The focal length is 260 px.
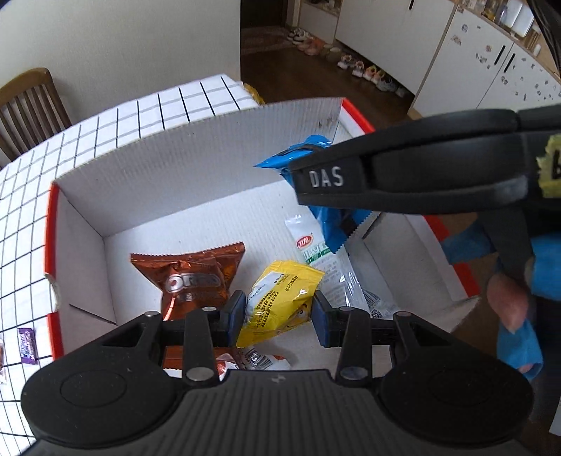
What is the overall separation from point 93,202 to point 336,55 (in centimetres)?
225.6

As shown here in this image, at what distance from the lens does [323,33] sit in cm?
185.6

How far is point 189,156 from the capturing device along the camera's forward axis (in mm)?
208

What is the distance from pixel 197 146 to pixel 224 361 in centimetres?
17.0

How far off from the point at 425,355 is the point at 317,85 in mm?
1937

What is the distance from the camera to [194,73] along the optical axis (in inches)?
36.84

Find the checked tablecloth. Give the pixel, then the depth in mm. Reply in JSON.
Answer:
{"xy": [105, 123], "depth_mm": 325}

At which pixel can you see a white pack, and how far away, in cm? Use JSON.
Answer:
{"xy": [316, 249], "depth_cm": 22.2}

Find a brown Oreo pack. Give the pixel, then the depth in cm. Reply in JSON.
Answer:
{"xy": [191, 274], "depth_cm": 15.7}

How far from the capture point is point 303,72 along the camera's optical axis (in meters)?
1.717

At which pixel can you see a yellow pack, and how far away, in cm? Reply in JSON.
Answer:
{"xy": [281, 298], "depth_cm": 12.8}

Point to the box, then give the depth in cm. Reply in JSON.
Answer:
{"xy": [196, 158], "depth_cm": 21.2}

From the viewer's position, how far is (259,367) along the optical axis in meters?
0.177

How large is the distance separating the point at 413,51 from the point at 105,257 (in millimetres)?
1890

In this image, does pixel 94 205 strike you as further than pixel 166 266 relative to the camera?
Yes

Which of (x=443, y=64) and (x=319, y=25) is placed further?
(x=319, y=25)

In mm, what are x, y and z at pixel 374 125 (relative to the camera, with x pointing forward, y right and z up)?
(1480, 609, 689)

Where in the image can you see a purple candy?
(27,346)

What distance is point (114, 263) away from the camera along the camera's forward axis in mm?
229

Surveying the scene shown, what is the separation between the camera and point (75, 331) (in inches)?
5.10

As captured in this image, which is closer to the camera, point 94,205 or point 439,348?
point 439,348

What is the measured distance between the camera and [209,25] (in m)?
0.769

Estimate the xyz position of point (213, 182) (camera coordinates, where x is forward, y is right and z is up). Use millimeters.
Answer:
(248, -63, 51)
